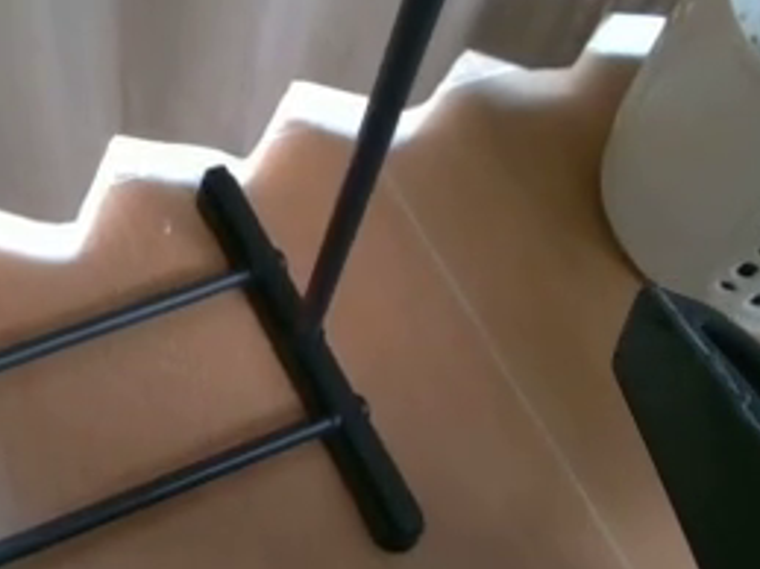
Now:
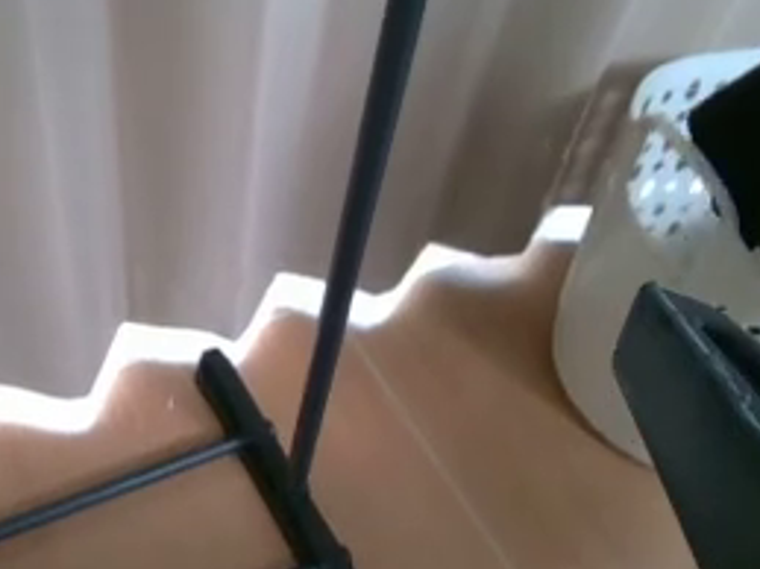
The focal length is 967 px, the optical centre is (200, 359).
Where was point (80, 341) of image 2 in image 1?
[66, 167]
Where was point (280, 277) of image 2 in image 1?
[296, 86]
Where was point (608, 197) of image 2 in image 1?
[697, 0]
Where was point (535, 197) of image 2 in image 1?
[595, 2]
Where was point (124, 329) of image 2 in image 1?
[116, 144]
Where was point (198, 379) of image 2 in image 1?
[199, 202]
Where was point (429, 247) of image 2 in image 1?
[466, 56]
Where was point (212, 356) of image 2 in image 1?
[217, 175]
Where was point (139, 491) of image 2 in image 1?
[131, 328]
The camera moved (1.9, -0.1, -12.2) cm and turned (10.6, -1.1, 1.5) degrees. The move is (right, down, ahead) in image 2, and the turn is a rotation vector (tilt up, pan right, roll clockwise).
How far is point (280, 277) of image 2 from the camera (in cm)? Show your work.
Same point in image 1: (296, 86)
Lens distortion: small
Without the rotation = (296, 86) rotated by (-10.6, 1.1, -1.5) degrees = (307, 269)
Shift in x = 307 − 280 = 27 px
Pixels from centre = 307 − 200 = 107 px
Depth = (focal length × move right − pixels from centre × move ahead) / shift = (967 × 1.9 − 107 × (-12.2)) / 27 = (1837.3 − (-1305.4)) / 27 = 3142.7 / 27 = 116.4 cm
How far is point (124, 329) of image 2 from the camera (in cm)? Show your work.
Same point in image 1: (116, 144)
Lens distortion: small
Without the rotation = (116, 144) rotated by (-10.6, 1.1, -1.5) degrees = (133, 328)
Shift in x = 133 − 124 = 9 px, too small to triangulate
Depth ≈ 110.8 cm
